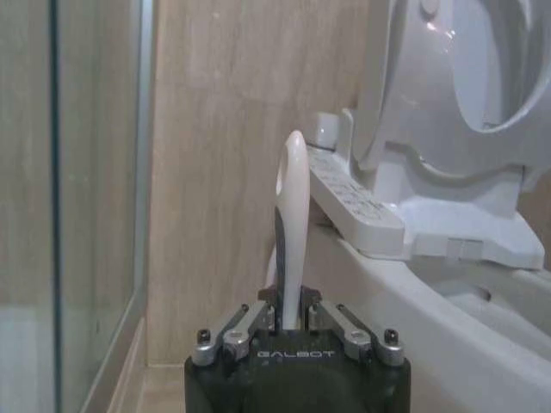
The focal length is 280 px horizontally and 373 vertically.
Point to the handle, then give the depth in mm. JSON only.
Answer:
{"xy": [294, 215], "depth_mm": 190}

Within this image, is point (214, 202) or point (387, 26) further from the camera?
point (214, 202)

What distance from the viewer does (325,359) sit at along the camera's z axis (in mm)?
137

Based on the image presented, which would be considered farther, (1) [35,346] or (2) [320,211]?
(2) [320,211]

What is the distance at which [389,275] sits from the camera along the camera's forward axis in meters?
0.41

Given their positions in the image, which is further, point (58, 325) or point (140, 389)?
point (140, 389)

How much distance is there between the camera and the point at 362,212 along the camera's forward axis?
35.2cm

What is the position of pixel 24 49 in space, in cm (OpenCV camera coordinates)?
(-27.5, -13.0, 30.3)

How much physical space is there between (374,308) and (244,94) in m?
0.55

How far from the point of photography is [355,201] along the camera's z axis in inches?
14.96

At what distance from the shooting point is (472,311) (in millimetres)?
563

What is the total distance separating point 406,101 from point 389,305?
0.25 m

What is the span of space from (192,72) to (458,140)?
62.3cm

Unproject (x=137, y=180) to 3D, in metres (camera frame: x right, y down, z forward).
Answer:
(-0.346, -0.054, 0.686)

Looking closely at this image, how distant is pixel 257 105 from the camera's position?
2.541 feet

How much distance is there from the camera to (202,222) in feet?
2.55

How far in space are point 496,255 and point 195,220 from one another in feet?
2.27

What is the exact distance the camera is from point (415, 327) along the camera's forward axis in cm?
35.3
